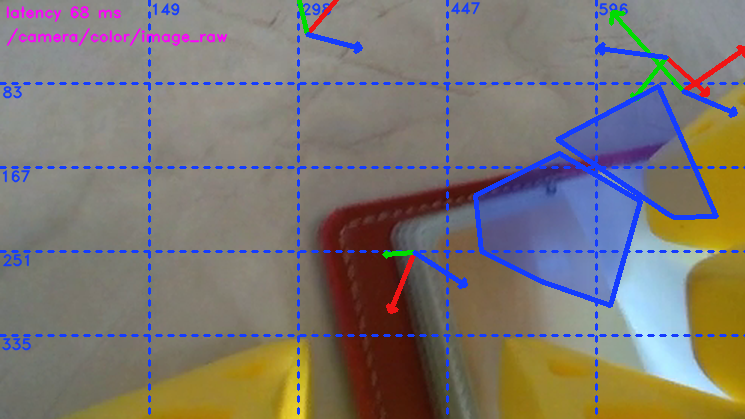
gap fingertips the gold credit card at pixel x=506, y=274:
3 cm
